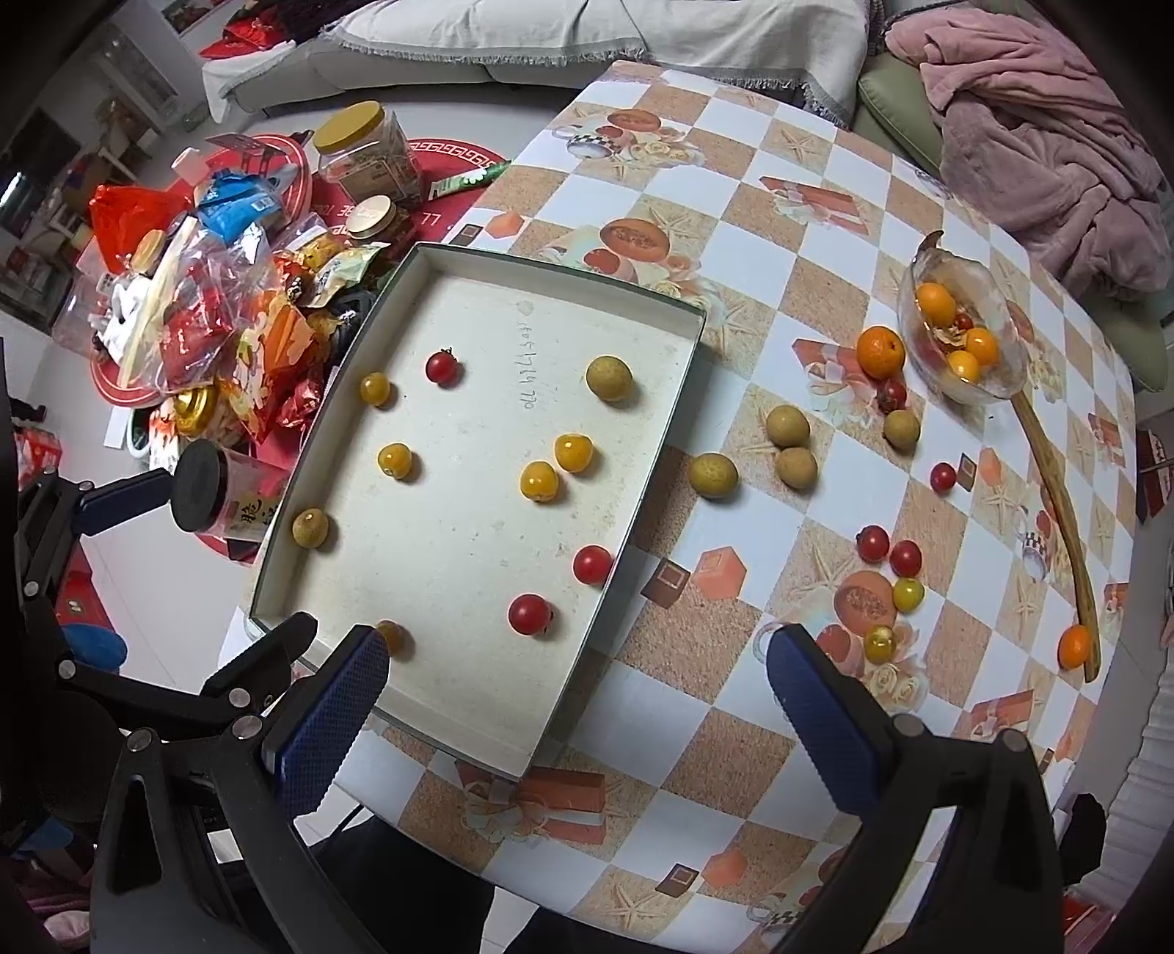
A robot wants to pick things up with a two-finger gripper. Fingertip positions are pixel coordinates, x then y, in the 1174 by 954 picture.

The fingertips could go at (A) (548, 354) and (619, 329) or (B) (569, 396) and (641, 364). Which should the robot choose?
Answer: B

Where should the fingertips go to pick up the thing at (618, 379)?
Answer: [[570, 387], [648, 385]]

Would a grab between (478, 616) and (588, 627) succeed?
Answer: Yes

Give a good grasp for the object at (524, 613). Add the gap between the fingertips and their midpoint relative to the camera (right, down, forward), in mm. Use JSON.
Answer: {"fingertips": [[497, 612], [570, 612]], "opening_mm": 42, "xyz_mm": [-24, 63, 249]}

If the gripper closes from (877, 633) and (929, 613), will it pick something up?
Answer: No

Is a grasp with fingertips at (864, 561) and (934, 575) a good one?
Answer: No

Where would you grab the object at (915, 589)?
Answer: [[878, 580], [922, 572]]

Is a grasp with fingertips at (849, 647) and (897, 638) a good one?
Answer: Yes

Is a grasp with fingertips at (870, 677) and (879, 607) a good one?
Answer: Yes

